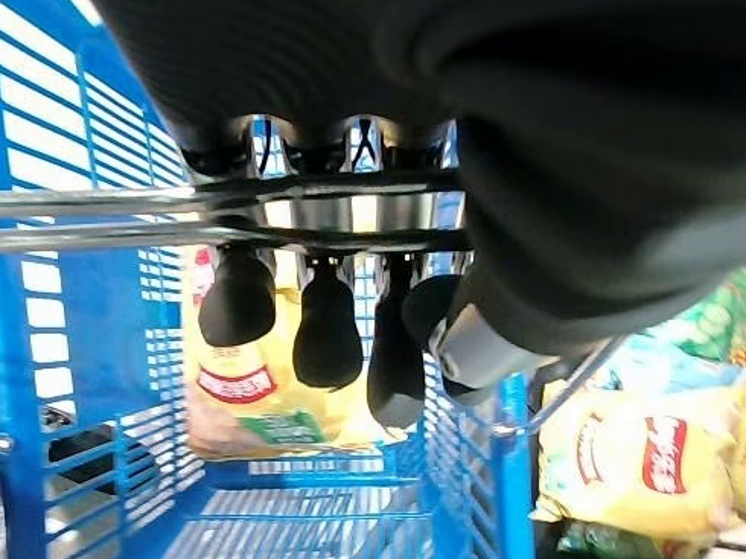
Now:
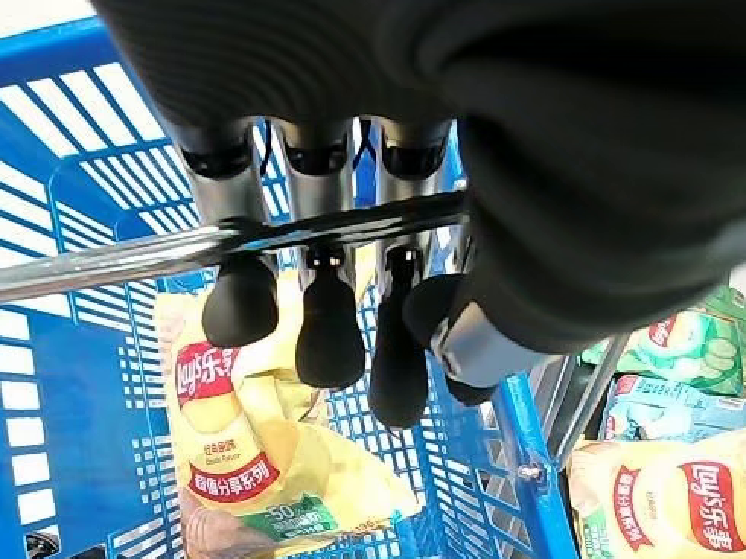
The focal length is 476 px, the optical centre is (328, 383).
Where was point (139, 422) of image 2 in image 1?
[154, 314]
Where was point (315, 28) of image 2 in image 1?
on the gripper
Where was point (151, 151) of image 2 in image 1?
hidden
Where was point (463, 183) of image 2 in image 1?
hidden
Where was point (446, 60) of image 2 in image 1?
on the gripper
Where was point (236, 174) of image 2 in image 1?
on the gripper
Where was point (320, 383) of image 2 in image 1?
moved
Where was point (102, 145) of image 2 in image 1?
hidden
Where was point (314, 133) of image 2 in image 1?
on the gripper
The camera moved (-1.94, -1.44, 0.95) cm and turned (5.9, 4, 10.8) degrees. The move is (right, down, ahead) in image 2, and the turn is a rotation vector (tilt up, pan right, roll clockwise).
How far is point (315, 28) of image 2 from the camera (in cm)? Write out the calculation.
Same point in image 1: it moves with the camera, so can't triangulate
Depth ≈ 6.0 cm
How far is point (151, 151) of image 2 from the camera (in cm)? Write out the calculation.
Same point in image 1: hidden, so can't triangulate
Depth ≈ 30.1 cm
